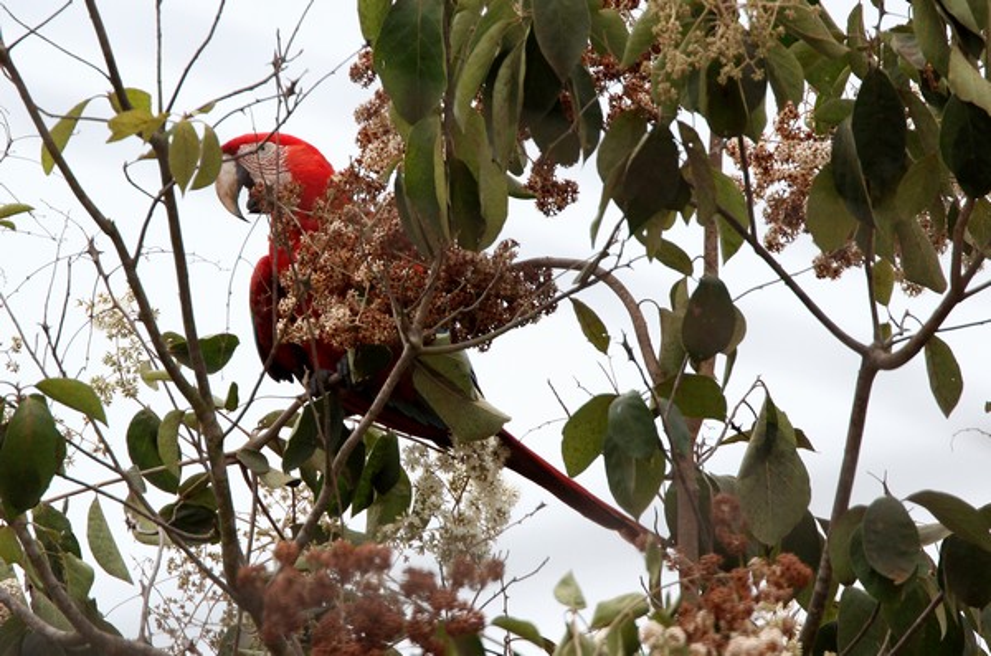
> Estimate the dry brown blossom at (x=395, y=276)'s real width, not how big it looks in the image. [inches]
That'd be about 7.8 inches.
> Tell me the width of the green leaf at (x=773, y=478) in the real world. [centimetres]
The green leaf at (x=773, y=478): about 8.7 centimetres.
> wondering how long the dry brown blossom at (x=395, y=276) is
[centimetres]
34.1 centimetres or so.
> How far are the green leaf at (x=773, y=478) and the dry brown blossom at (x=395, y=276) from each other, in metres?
Roughly 0.567 metres in a straight line.
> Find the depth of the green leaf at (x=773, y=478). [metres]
2.977 metres, roughly.
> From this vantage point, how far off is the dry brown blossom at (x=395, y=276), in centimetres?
Close to 312.9 centimetres.
